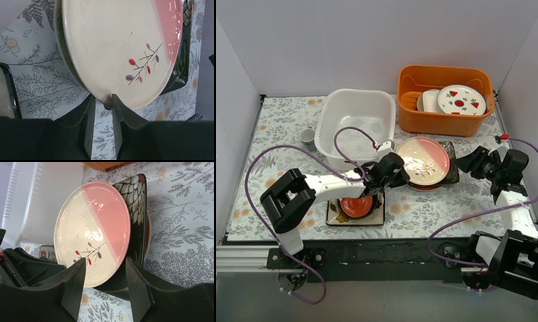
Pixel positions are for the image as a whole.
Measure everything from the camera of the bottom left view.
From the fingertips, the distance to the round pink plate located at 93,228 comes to 108mm.
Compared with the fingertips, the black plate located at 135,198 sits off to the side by 43mm right.
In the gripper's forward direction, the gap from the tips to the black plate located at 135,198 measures 94mm.
